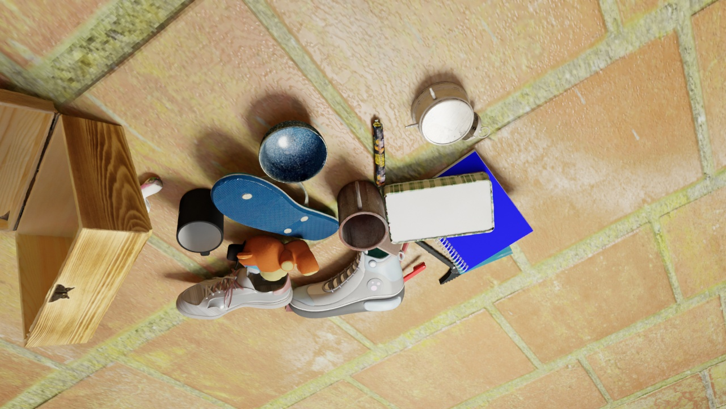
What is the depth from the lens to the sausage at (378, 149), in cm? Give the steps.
Edges: (377, 118), (381, 189)
Physical size across the view ≈ 12.9 cm
Apparent size = √((381 − 377)² + (189 − 118)²) = 71 px
Focal length ≈ 520 px
Depth = focal length × physical size ÷ apparent size = 520 × 12.9 ÷ 71 = 94.5 cm
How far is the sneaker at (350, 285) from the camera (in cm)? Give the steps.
Edges: (293, 292), (404, 280)
Physical size across the view ≈ 24.0 cm
Apparent size = √((404 − 293)² + (292 − 280)²) = 112 px
Depth = focal length × physical size ÷ apparent size = 520 × 24.0 ÷ 112 = 111.4 cm
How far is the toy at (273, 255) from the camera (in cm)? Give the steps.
Edges: (227, 253), (318, 264)
Physical size across the view ≈ 17.7 cm
Apparent size = √((318 − 227)² + (264 − 253)²) = 92 px
Depth = focal length × physical size ÷ apparent size = 520 × 17.7 ÷ 92 = 100.0 cm
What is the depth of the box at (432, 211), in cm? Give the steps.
Edges: (386, 214), (493, 201)
Physical size across the view ≈ 20.6 cm
Apparent size = √((493 − 386)² + (214 − 201)²) = 108 px
Depth = focal length × physical size ÷ apparent size = 520 × 20.6 ÷ 108 = 99.2 cm
